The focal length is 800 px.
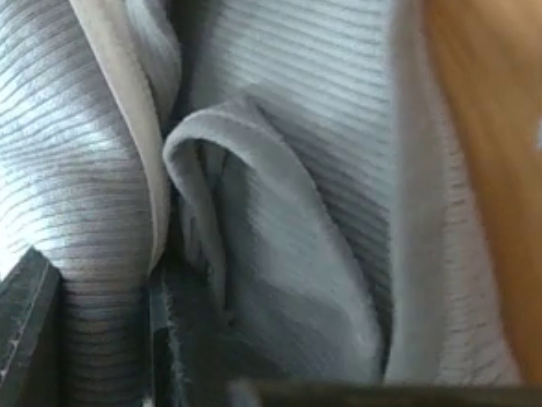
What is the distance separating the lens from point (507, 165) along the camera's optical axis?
0.301ft

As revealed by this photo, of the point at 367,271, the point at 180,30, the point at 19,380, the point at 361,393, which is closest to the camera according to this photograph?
the point at 361,393

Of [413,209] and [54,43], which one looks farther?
[54,43]

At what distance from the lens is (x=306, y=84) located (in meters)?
0.109

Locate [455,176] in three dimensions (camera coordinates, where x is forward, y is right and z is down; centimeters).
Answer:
(9.6, 2.1, -0.3)

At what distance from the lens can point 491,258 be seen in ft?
0.319

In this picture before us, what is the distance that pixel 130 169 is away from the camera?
12.2 cm

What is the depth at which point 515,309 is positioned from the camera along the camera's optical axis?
9.6cm

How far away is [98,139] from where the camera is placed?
12.2 cm

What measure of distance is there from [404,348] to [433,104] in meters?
0.029

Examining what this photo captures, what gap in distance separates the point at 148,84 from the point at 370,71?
0.043 meters

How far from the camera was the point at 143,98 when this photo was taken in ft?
0.405

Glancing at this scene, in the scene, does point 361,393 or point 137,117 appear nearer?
point 361,393

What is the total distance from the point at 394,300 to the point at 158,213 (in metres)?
0.042

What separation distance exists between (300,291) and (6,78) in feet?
0.186

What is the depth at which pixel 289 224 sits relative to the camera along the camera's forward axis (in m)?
0.112

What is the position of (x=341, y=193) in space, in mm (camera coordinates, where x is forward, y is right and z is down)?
(107, 9, -1)

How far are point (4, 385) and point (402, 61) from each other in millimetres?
57

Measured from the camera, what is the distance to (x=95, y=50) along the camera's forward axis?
0.121 meters

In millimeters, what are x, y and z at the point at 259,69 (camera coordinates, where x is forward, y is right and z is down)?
(115, -2, -19)

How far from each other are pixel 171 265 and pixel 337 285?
0.032 metres

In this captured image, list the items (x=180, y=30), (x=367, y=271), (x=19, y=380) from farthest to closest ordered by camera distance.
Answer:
(x=180, y=30) > (x=367, y=271) > (x=19, y=380)
